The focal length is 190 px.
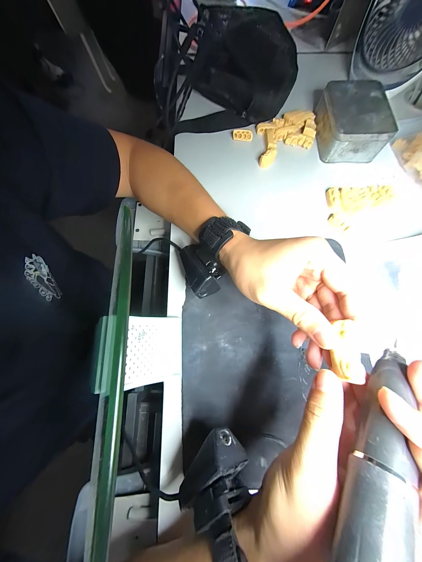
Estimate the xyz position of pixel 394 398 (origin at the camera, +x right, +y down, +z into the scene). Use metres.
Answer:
(0.099, 0.063, 0.101)

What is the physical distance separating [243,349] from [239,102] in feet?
1.41

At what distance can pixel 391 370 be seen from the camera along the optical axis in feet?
0.40

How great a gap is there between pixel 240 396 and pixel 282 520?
0.400 feet

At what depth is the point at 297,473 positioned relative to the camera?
11.0cm

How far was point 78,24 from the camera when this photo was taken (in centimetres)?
74.4

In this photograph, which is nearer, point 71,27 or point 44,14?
point 71,27

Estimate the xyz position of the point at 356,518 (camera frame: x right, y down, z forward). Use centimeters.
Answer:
(6.8, 11.1, 8.8)

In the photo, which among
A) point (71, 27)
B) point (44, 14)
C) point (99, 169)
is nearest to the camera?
point (99, 169)

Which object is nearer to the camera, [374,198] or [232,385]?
[232,385]

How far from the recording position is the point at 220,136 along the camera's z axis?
358 millimetres

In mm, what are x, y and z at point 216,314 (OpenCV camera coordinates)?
(8, 47, 260)

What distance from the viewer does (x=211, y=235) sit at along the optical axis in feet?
0.66

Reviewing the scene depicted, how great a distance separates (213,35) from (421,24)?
33.7cm

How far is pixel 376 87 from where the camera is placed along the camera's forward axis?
31.4 cm

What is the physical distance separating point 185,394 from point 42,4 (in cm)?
160.1

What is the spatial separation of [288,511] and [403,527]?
0.173ft

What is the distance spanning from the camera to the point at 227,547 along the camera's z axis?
0.421ft

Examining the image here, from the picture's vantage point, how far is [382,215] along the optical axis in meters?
0.29

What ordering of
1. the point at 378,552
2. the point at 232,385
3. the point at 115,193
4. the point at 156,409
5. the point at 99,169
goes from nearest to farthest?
the point at 378,552 < the point at 232,385 < the point at 99,169 < the point at 115,193 < the point at 156,409

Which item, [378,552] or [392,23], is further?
[392,23]

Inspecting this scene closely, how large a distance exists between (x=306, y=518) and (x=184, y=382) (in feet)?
0.52

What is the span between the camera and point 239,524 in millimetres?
137
